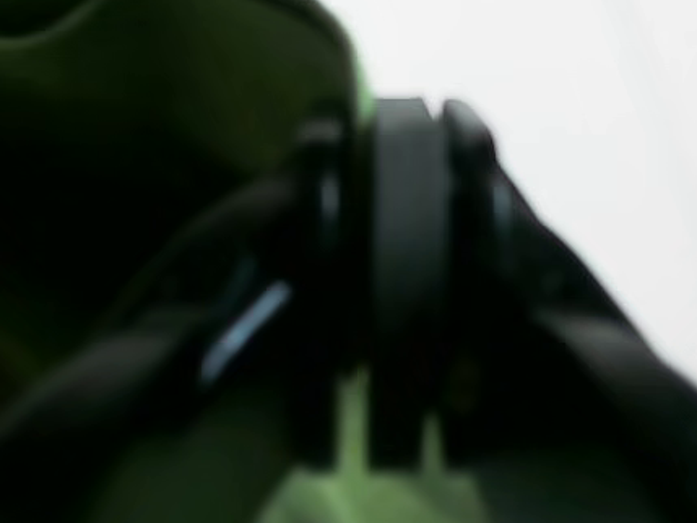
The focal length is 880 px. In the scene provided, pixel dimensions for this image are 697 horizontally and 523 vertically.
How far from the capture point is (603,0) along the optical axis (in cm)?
34.7

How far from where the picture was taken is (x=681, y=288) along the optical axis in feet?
1.132

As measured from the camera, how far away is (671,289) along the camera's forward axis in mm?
341

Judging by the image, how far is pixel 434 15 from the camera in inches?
11.69

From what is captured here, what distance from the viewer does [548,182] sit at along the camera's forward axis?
1.029 feet

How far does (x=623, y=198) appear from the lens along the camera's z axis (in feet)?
1.095

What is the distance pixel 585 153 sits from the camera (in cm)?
32.7
